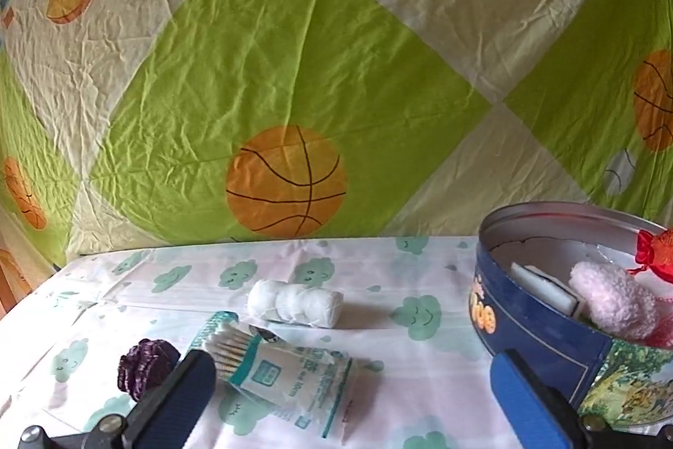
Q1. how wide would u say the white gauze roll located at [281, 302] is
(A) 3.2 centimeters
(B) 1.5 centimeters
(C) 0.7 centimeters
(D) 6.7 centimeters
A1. A

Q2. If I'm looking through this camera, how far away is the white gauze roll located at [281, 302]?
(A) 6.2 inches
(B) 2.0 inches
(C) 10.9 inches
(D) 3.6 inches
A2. C

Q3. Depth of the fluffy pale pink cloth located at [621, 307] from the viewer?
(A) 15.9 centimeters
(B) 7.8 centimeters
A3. A

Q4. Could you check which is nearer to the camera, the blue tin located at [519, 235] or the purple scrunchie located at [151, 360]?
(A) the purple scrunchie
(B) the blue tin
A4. A

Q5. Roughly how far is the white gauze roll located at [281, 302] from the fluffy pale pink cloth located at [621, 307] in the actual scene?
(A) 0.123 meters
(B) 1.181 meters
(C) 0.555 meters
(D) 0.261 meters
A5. D

